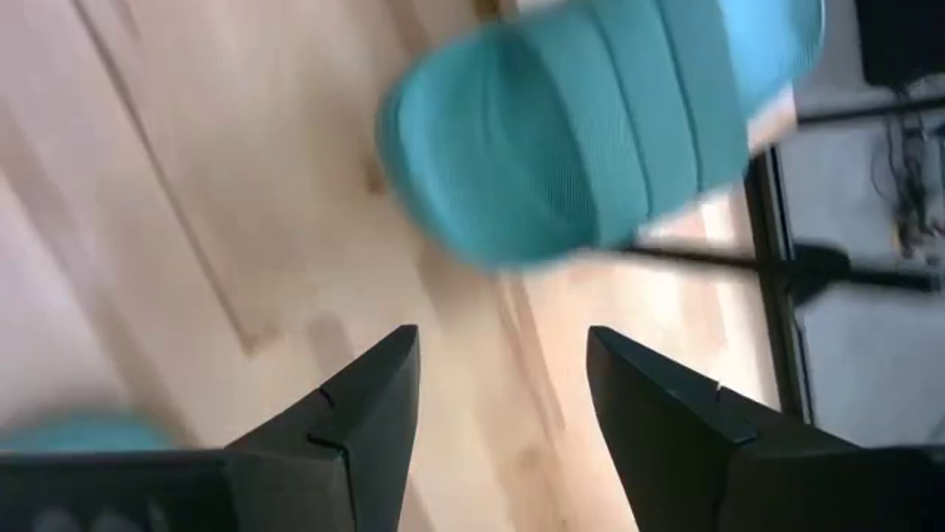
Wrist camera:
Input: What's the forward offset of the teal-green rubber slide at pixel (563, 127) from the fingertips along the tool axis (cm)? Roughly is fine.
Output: Approximately 9 centimetres.
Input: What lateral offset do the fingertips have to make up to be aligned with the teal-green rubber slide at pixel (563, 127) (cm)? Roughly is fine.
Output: That's 2 centimetres to the right.
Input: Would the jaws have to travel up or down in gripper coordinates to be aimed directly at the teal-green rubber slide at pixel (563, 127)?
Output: Shift up.
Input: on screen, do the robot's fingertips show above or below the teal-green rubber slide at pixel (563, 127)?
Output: The robot's fingertips appear below the teal-green rubber slide at pixel (563, 127) in the image.
